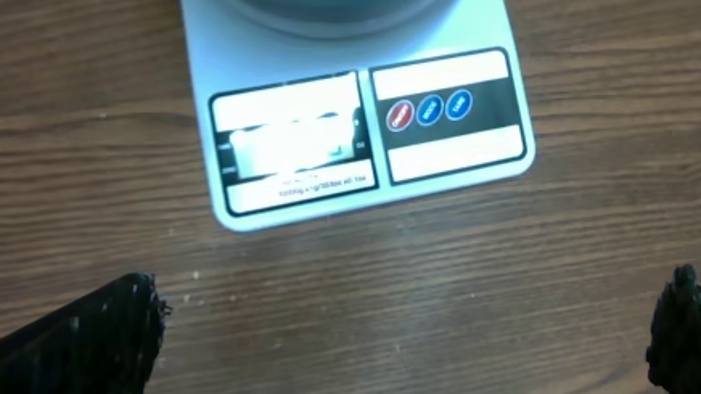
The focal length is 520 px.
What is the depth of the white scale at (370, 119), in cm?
24.3
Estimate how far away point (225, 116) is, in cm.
23.4
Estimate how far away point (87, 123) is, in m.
0.245
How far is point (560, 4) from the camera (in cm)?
29.1
